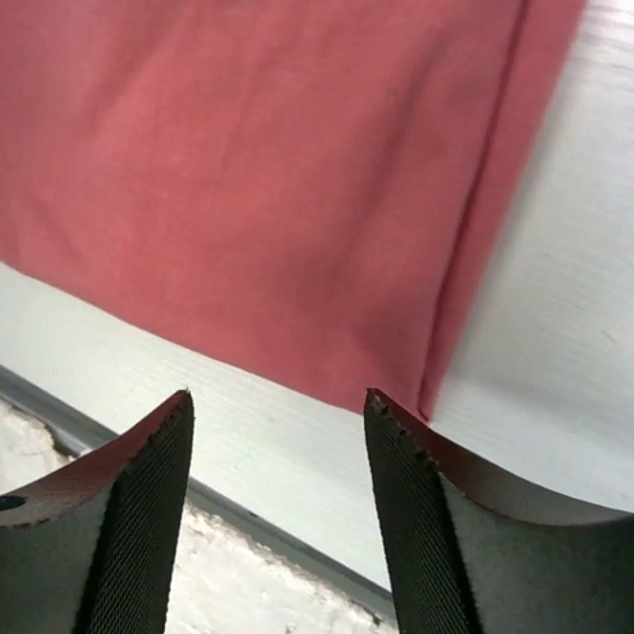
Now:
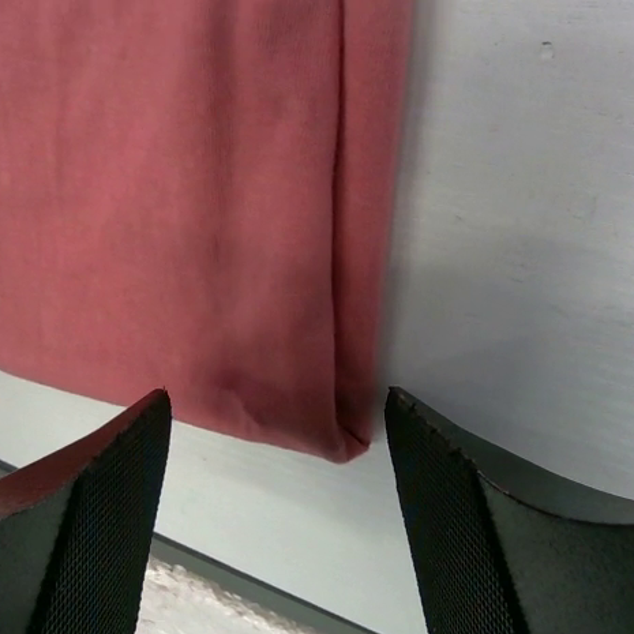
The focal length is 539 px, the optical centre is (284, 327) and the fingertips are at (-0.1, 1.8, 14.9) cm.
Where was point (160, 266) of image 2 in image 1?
[292, 251]
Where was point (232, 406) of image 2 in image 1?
[322, 375]
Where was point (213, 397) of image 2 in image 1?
[309, 366]
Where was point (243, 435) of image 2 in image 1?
[329, 400]
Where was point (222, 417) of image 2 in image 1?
[314, 383]
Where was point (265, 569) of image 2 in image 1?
[299, 525]
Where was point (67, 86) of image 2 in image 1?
[255, 98]
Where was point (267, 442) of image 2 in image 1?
[350, 409]
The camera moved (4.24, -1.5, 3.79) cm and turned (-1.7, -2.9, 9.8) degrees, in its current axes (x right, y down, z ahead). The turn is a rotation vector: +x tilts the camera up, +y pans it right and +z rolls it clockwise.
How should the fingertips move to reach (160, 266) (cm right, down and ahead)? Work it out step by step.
Same point in image 1: (292, 251)
Lens distortion: small
With the camera's turn undone = (292, 251) rotated by (1.7, 2.9, -9.8) degrees = (305, 232)
Disparity in x = 305 - 160 = 145 px
Pixels from centre = 305 - 284 = 21 px
Depth = (focal length × move right - pixels from centre × move ahead) / disparity = (539 × 4.24 - 21 × 3.79) / 145 = (2285.36 - 79.59) / 145 = 2205.77 / 145 = 15.2 cm
Right of the camera = (x - centre x) × depth / focal length = (160 - 284) × 15.2 / 539 = -3.5 cm
Down from the camera = (y - centre y) × depth / focal length = (266 - 327) × 15.2 / 539 = -1.7 cm
Offset = (right, down, depth) - fingertips = (-3.5, -1.7, 15.2) - (-0.1, 1.8, 14.9) = (-3.4, -3.5, 0.3) cm
Between the fingers? no
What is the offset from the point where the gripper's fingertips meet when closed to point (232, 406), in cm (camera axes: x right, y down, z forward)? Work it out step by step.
Same point in image 1: (322, 375)
Lens distortion: small
With the camera's turn undone = (322, 375) rotated by (1.7, 2.9, -9.8) degrees = (356, 350)
Disparity in x = 356 - 232 = 124 px
Pixels from centre = 356 - 284 = 72 px
Depth = (focal length × move right - pixels from centre × move ahead) / disparity = (539 × 4.24 - 72 × 3.79) / 124 = (2285.36 - 272.88) / 124 = 2012.48 / 124 = 16.2 cm
Right of the camera = (x - centre x) × depth / focal length = (232 - 284) × 16.2 / 539 = -1.6 cm
Down from the camera = (y - centre y) × depth / focal length = (406 - 327) × 16.2 / 539 = 2.4 cm
Offset = (right, down, depth) - fingertips = (-1.6, 2.4, 16.2) - (-0.1, 1.8, 14.9) = (-1.5, 0.6, 1.3) cm
Between the fingers? maybe
